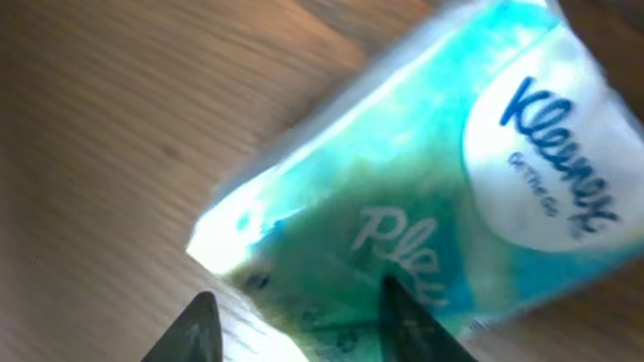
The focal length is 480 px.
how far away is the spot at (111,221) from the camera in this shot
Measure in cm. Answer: Roughly 13.2 centimeters.
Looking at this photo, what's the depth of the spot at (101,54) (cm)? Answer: Roughly 12.8 centimeters.
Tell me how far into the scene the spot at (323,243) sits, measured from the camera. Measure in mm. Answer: Roughly 82 millimeters.
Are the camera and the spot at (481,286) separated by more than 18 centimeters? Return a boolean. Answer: False
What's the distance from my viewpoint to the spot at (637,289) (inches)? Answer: Roughly 4.1 inches.
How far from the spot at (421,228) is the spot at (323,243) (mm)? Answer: Roughly 17 millimeters.
